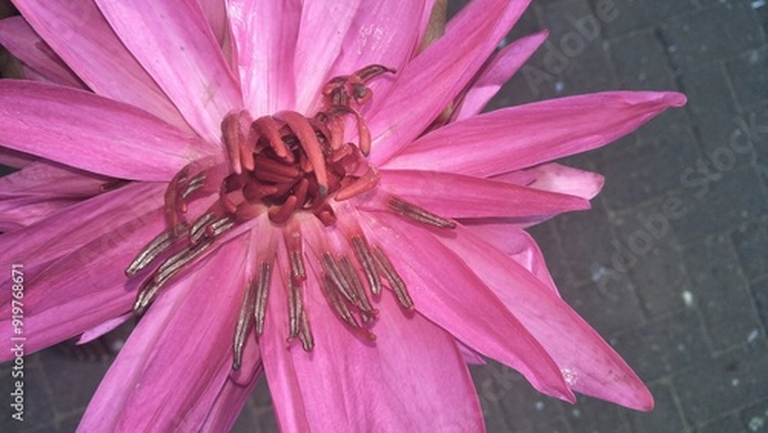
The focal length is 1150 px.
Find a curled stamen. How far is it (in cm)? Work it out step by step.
Position in the image: (243, 324)
Opposite edges: (235, 370), (252, 280)
Apparent size = √((252 − 235)² + (370 − 280)²) = 92 px
Actual size ≈ 1.4 cm
Depth = focal length × actual size ÷ apparent size = 1150 × 1.4 ÷ 92 = 17.5 cm
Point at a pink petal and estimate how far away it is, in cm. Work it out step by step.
Position in the image: (533, 132)
Opposite edges: (386, 166), (684, 99)
Apparent size = √((684 − 386)² + (166 − 99)²) = 305 px
Actual size ≈ 4.9 cm
Depth = focal length × actual size ÷ apparent size = 1150 × 4.9 ÷ 305 = 18.5 cm
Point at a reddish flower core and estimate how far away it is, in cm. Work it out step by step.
Position in the image: (283, 191)
Opposite edges: (139, 314), (393, 71)
Apparent size = √((393 − 139)² + (314 − 71)²) = 352 px
Actual size ≈ 5.6 cm
Depth = focal length × actual size ÷ apparent size = 1150 × 5.6 ÷ 352 = 18.3 cm
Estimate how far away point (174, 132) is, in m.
0.178
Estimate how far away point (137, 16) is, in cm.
17.3
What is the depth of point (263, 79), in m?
0.182
